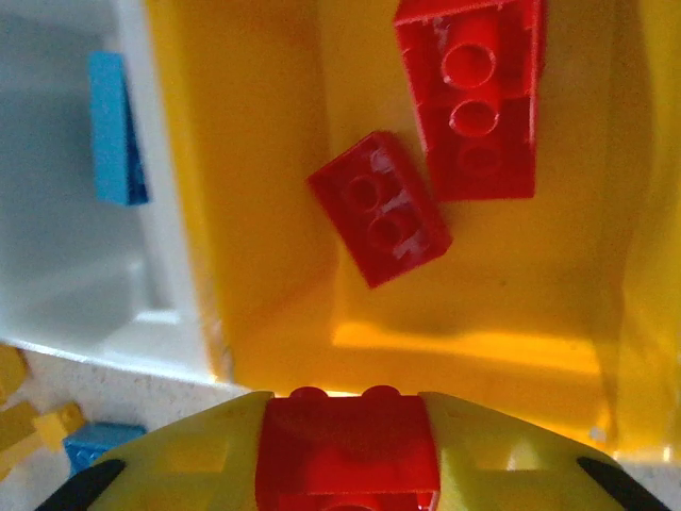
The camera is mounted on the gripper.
<question>If you measured from the camera, how much farther would pixel column 331, row 91 be than the yellow bin at pixel column 267, row 160?
1. 6.3 centimetres
2. 3.3 centimetres</question>
<answer>2</answer>
<question>Estimate the depth separation of pixel column 449, row 313 relative to the red lego at pixel column 350, row 452.
1. 4.9 centimetres
2. 9.6 centimetres</question>
<answer>2</answer>
<question>I'd like to know which is nearer the camera: pixel column 516, row 462 or pixel column 3, row 312.
1. pixel column 516, row 462
2. pixel column 3, row 312</question>
<answer>1</answer>
<question>depth check: pixel column 422, row 166 vs pixel column 244, row 155, which is farther
1. pixel column 422, row 166
2. pixel column 244, row 155</question>
<answer>1</answer>
